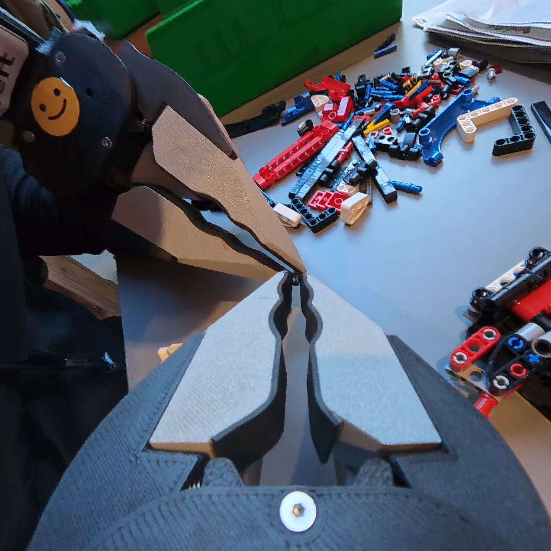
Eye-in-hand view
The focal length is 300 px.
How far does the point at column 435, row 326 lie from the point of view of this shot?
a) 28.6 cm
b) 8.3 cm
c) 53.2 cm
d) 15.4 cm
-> d
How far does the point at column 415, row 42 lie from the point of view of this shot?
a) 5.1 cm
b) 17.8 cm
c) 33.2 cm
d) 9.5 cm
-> c
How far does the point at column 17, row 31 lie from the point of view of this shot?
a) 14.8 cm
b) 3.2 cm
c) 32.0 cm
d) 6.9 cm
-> a
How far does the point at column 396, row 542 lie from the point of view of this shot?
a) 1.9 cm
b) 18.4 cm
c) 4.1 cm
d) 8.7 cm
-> c
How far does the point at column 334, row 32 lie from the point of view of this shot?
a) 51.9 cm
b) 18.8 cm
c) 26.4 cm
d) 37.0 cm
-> d
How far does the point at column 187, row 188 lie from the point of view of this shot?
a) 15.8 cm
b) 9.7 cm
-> a
